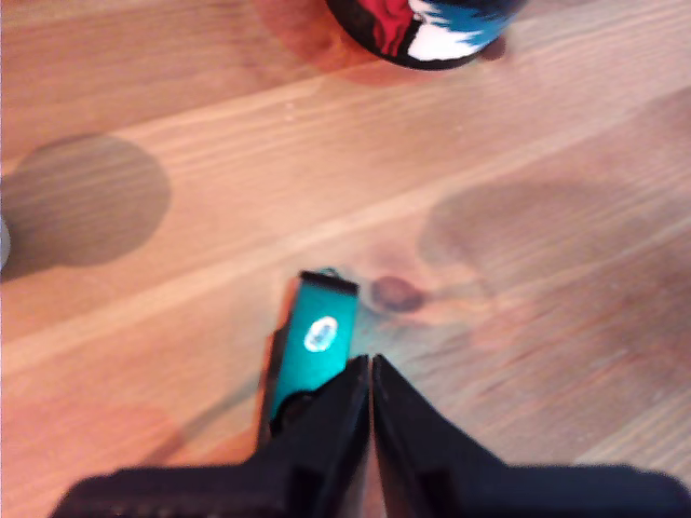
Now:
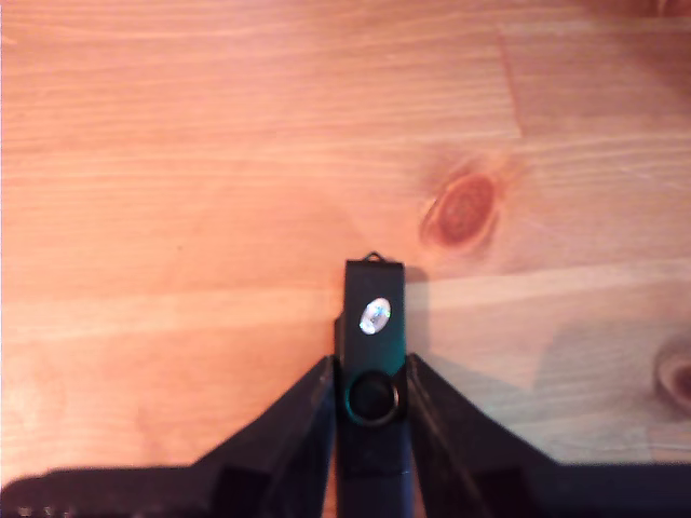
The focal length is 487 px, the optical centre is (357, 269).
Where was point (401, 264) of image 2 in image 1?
moved
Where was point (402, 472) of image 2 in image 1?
moved
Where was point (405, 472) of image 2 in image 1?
moved
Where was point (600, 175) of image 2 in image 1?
out of view
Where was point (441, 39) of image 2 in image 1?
out of view
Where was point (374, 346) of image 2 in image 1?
moved
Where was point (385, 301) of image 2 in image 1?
moved
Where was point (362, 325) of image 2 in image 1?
moved
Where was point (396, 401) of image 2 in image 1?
moved
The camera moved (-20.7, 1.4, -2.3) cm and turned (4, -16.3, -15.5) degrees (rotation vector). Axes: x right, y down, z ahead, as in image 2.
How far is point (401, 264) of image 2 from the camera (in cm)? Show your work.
Match in image 1: it moved, so can't triangulate
Depth ~ 14.1 cm
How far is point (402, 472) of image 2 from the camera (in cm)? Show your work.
Match in image 1: it moved, so can't triangulate
Depth ~ 12.3 cm
